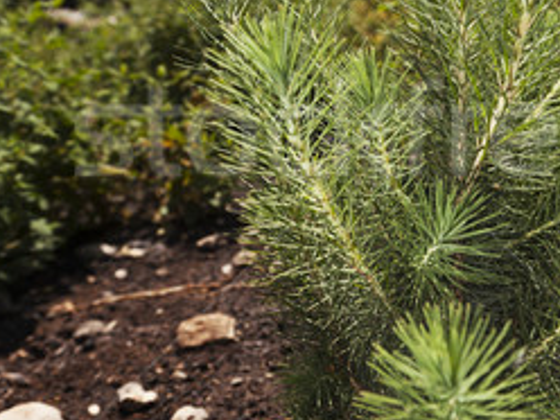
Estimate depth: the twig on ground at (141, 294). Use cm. Around 72.1 cm.
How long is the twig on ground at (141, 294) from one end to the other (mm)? Around 172 mm.
